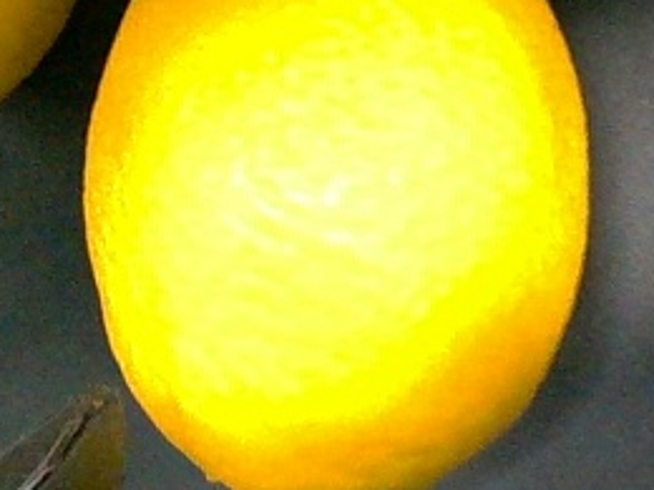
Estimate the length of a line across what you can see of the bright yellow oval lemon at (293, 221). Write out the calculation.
True span ≈ 6.7 cm
Endpoints: (118, 363), (552, 12)
Span in pixels = √((552 − 118)² + (363 − 12)²) = 558 px
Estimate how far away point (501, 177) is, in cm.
10.9
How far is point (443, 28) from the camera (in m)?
0.109
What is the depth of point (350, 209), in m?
0.103
